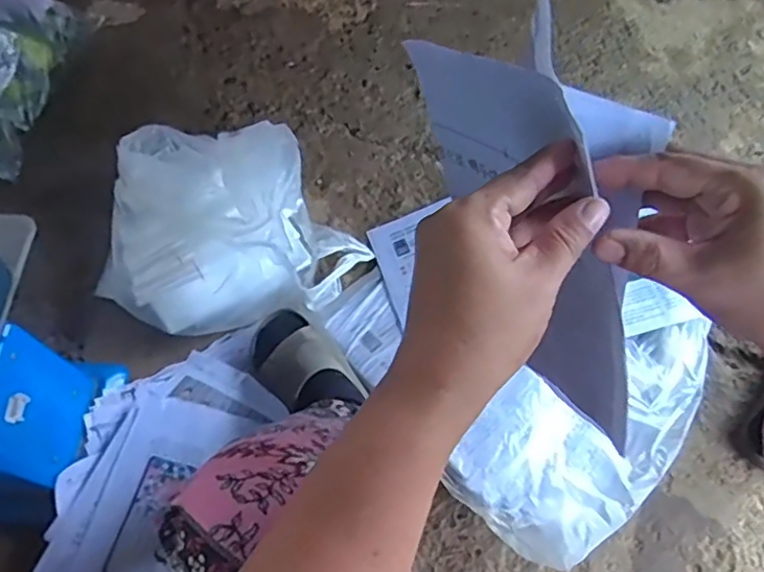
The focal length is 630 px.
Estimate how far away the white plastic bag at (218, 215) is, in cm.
82.1
